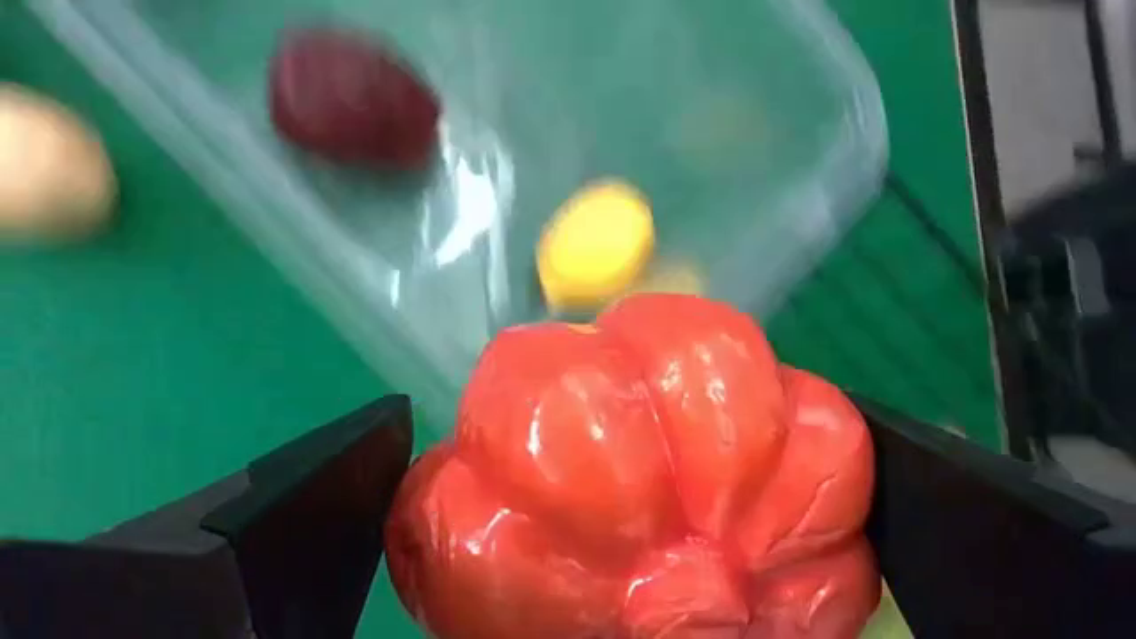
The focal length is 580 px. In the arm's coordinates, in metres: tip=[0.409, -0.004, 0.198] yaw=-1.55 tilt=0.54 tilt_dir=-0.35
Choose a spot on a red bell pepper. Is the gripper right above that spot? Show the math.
Red bell pepper: at (632, 506)
Going straight down, the gripper lands at: (624, 424)
Gap right in the picture ≈ -0.009 m
Gap up in the picture ≈ -0.010 m
Picture right, in the arm's axes = (cos(yaw), sin(yaw)) = (cos(-1.55), sin(-1.55)) = (0.021, -1.000)
Picture up, in the arm's axes = (-sin(yaw), cos(yaw)) = (1.000, 0.021)
Move = gap right · picture right + gap up · picture up = -0.009 · (0.021, -1.000) + (-0.010) · (1.000, 0.021) = (-0.010, 0.009) m
Target = tip + move = (0.409, -0.004) + (-0.010, 0.009) = (0.399, 0.005) m
Distance to move = √((-0.010)² + 0.009²) = 0.013 m
Lined up (within 0.02 m)? 0.013 < 0.02, so yes
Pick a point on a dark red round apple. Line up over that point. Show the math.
Dark red round apple: at (352, 107)
Going straight down, the gripper lands at: (624, 424)
Gap right in the picture ≈ -0.078 m
Gap up in the picture ≈ 0.133 m
Picture right, in the arm's axes = (cos(yaw), sin(yaw)) = (cos(-1.55), sin(-1.55)) = (0.021, -1.000)
Picture up, in the arm's axes = (-sin(yaw), cos(yaw)) = (1.000, 0.021)
Move = gap right · picture right + gap up · picture up = -0.078 · (0.021, -1.000) + 0.133 · (1.000, 0.021) = (0.131, 0.081) m
Target = tip + move = (0.409, -0.004) + (0.131, 0.081) = (0.540, 0.077) m
Distance to move = √(0.131² + 0.081²) = 0.154 m
Already lined up (within 0.02 m)? 0.154 ≥ 0.02, so no
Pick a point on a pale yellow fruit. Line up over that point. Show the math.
Pale yellow fruit: at (57, 174)
Going straight down, the gripper lands at: (624, 424)
Gap right in the picture ≈ -0.192 m
Gap up in the picture ≈ 0.098 m
Picture right, in the arm's axes = (cos(yaw), sin(yaw)) = (cos(-1.55), sin(-1.55)) = (0.021, -1.000)
Picture up, in the arm's axes = (-sin(yaw), cos(yaw)) = (1.000, 0.021)
Move = gap right · picture right + gap up · picture up = -0.192 · (0.021, -1.000) + 0.098 · (1.000, 0.021) = (0.094, 0.194) m
Target = tip + move = (0.409, -0.004) + (0.094, 0.194) = (0.503, 0.190) m
Distance to move = √(0.094² + 0.194²) = 0.216 m
Already lined up (within 0.02 m)? 0.216 ≥ 0.02, so no
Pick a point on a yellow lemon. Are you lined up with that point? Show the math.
Yellow lemon: at (597, 240)
Going straight down, the gripper lands at: (624, 424)
Gap right in the picture ≈ 0.037 m (as if seen from straight overhead; perspective puts the point's pixel left of the landing spot)
Gap up in the picture ≈ 0.086 m
Picture right, in the arm's axes = (cos(yaw), sin(yaw)) = (cos(-1.55), sin(-1.55)) = (0.021, -1.000)
Picture up, in the arm's axes = (-sin(yaw), cos(yaw)) = (1.000, 0.021)
Move = gap right · picture right + gap up · picture up = 0.037 · (0.021, -1.000) + 0.086 · (1.000, 0.021) = (0.087, -0.035) m
Target = tip + move = (0.409, -0.004) + (0.087, -0.035) = (0.496, -0.039) m
Distance to move = √(0.087² + (-0.035)²) = 0.094 m
Lined up (within 0.02 m)? 0.094 ≥ 0.02, so no
